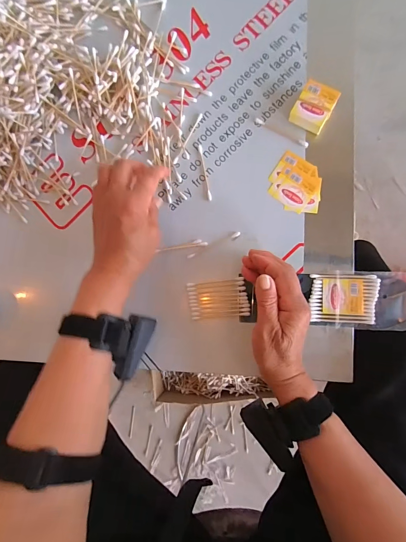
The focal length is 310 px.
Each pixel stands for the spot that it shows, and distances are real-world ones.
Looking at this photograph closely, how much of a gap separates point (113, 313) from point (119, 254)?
0.059 m

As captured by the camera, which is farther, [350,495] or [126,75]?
[126,75]

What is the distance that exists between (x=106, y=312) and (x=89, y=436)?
0.106 metres

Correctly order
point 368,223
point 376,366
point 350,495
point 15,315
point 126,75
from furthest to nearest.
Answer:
point 368,223 > point 15,315 > point 126,75 > point 376,366 > point 350,495

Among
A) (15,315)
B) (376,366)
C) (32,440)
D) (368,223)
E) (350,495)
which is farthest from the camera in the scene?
(368,223)

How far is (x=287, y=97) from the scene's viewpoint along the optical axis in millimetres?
380

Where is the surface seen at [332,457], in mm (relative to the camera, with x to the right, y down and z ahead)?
(118, 171, 280)

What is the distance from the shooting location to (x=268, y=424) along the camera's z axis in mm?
330

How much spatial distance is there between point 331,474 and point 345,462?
0.016 meters

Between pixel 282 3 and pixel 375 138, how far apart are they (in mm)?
557

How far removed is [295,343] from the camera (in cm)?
30.3

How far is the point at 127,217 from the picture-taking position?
0.995 ft

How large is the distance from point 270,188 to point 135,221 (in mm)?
174

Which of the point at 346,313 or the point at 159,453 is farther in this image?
the point at 159,453

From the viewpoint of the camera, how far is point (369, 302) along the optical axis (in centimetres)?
34.8

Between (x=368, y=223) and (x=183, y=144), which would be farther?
(x=368, y=223)

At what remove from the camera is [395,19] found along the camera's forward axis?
79.5 cm

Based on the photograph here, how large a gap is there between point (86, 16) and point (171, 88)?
0.156 meters

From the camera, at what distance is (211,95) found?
1.284ft

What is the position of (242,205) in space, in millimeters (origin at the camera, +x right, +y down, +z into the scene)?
(48, -82, 380)

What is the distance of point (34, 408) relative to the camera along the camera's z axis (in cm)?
25.2

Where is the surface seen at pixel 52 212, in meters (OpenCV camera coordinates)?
(-0.202, -0.078, 0.409)

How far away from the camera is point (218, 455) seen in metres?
0.798
